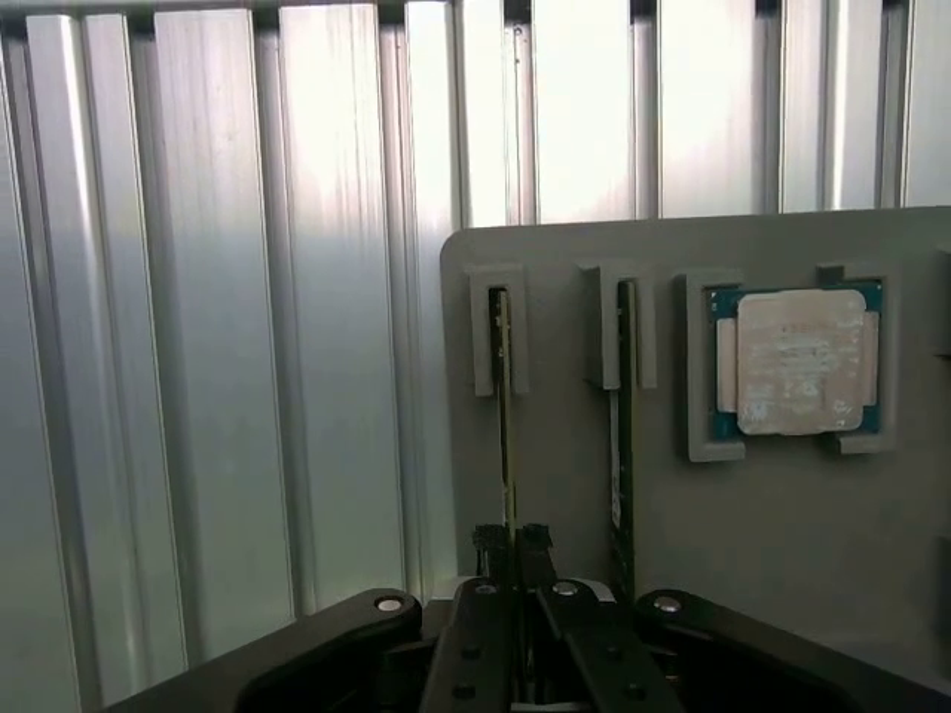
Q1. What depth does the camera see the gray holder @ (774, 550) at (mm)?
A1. 192 mm

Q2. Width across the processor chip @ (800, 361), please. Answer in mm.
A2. 38 mm

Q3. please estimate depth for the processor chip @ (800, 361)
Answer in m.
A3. 0.173 m

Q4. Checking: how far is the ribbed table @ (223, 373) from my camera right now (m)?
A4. 0.195 m

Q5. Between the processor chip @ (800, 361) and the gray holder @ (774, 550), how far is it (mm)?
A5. 65 mm

